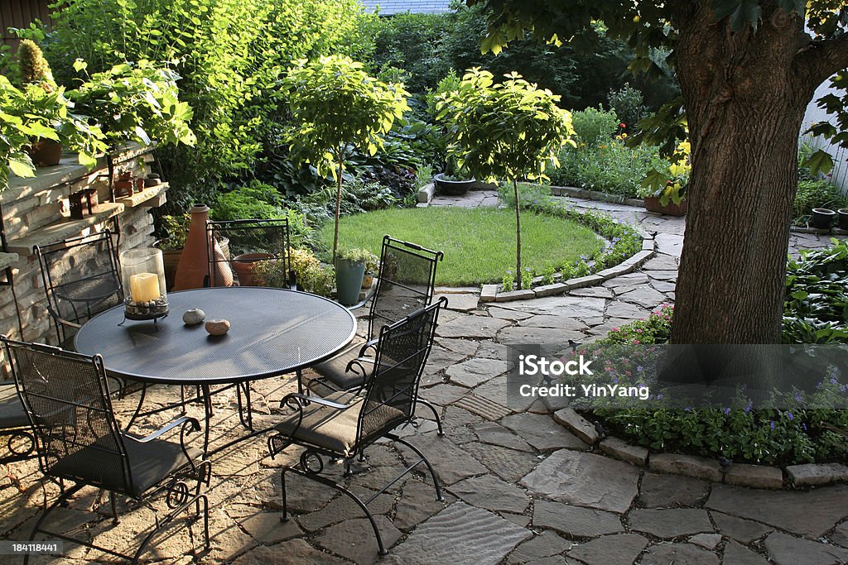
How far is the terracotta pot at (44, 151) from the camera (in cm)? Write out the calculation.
Edge pixels: (30, 153), (62, 153)
Actual size ≈ 21.2 cm
Apparent size = 62 - 30 = 32 px
Focal length ≈ 710 px
Distance = focal length · actual size / apparent size = 710 · 21.2 / 32 = 470.4 cm
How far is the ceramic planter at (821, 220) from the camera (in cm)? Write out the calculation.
Edge pixels: (809, 219), (834, 219)
Actual size ≈ 29.6 cm
Apparent size = 834 - 809 = 25 px
Distance = focal length · actual size / apparent size = 710 · 29.6 / 25 = 840.6 cm
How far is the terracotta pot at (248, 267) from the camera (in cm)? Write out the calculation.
Edge pixels: (234, 259), (274, 259)
Actual size ≈ 32.3 cm
Apparent size = 274 - 234 = 40 px
Distance = focal length · actual size / apparent size = 710 · 32.3 / 40 = 573.3 cm
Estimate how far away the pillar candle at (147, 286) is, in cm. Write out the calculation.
Edge pixels: (129, 288), (159, 288)
Actual size ≈ 15.5 cm
Apparent size = 159 - 129 = 30 px
Distance = focal length · actual size / apparent size = 710 · 15.5 / 30 = 366.8 cm
